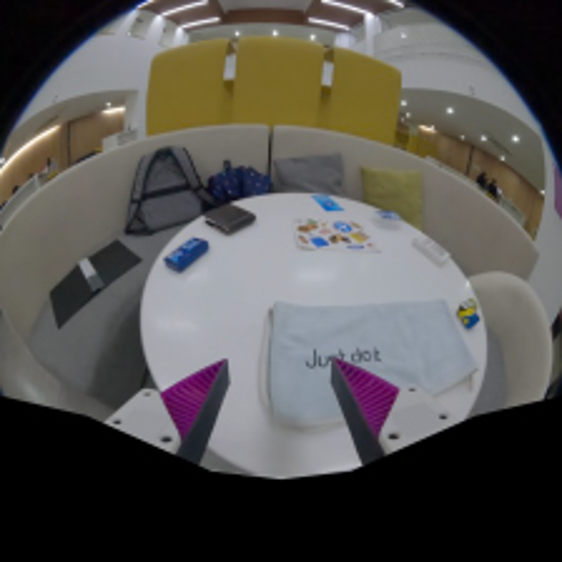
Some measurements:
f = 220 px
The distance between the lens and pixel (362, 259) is 19 inches.
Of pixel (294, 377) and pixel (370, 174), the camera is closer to pixel (294, 377).
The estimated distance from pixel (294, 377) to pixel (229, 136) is 51 inches.
